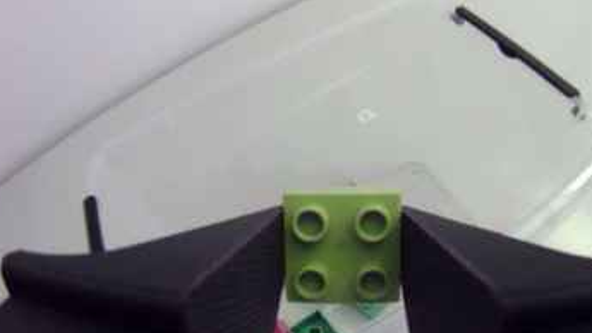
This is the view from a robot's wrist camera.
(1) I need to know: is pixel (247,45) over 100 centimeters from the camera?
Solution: no
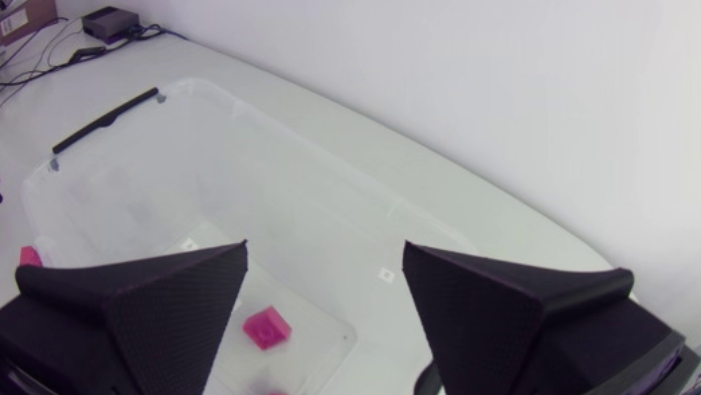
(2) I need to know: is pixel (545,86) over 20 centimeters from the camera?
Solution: yes
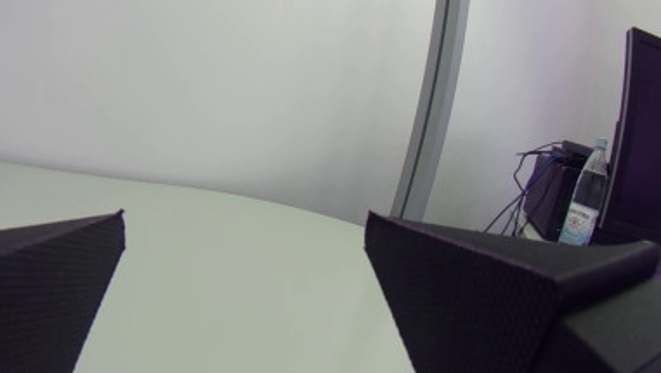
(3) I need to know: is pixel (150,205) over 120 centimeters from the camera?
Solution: no
